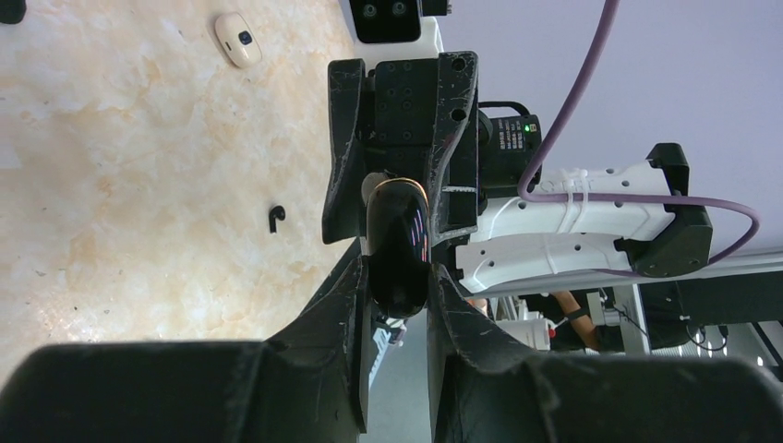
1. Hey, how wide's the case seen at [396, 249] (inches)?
0.8in
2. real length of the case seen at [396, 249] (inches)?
1.9in
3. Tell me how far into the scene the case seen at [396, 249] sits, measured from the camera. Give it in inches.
5.2in
